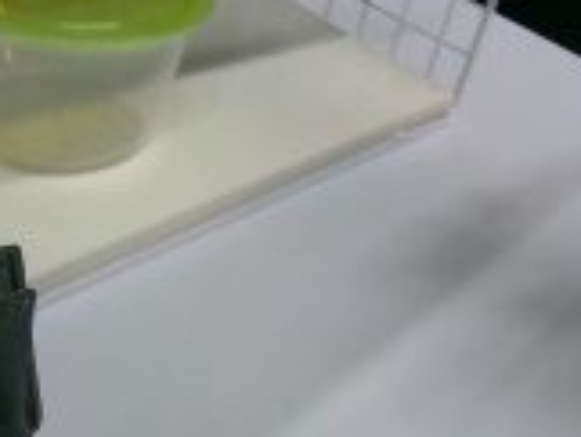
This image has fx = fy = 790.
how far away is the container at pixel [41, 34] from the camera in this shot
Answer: 0.245 metres.
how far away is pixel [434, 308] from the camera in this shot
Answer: 0.301 metres.
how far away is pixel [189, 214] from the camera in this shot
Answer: 0.296 metres.
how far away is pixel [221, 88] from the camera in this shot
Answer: 0.376 metres.
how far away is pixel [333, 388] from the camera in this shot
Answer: 0.256 metres.
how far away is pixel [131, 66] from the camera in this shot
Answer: 0.270 metres.
